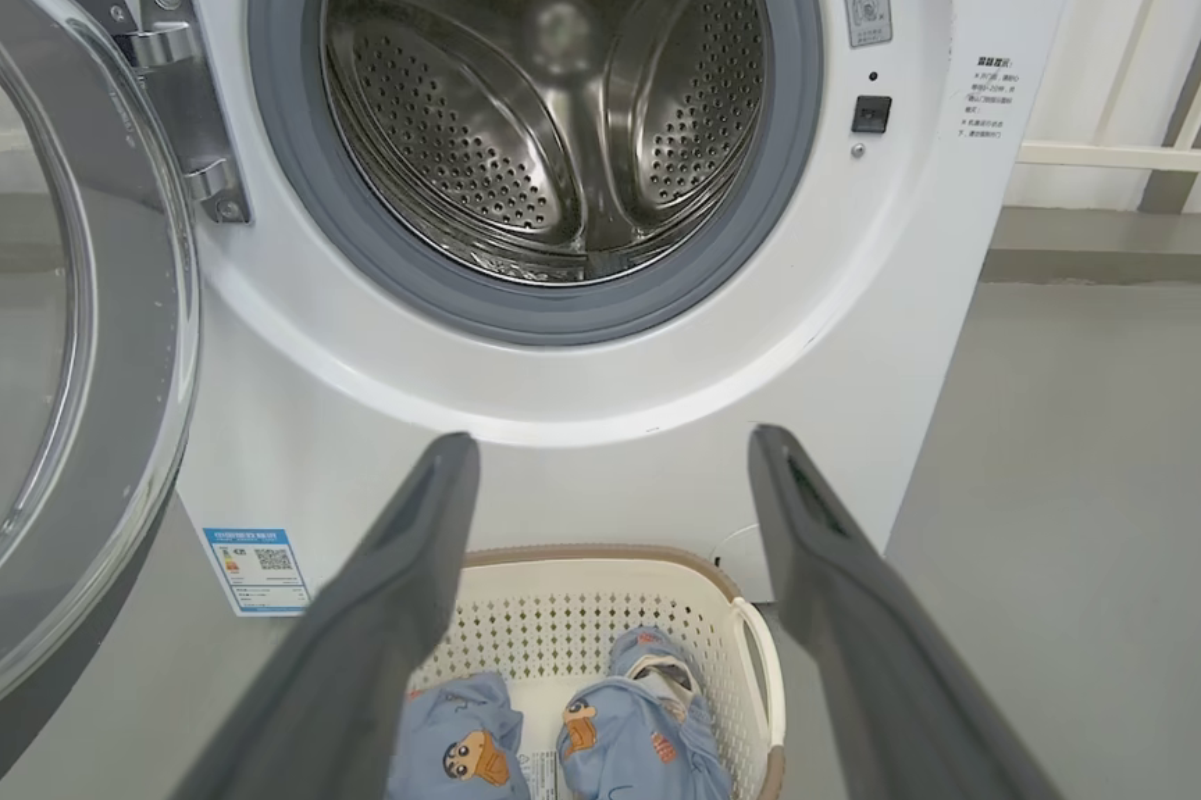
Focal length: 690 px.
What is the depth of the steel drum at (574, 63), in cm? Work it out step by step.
Real span ≈ 25.2 cm
Endpoints: (325, 63), (763, 63)
Span in the image = 763 - 325 = 438 px
Distance = focal length * real span / span in the image = 690 * 25.2 / 438 = 39.7 cm
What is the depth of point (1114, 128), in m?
1.310
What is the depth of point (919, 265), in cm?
44.2
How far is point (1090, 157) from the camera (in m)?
1.291
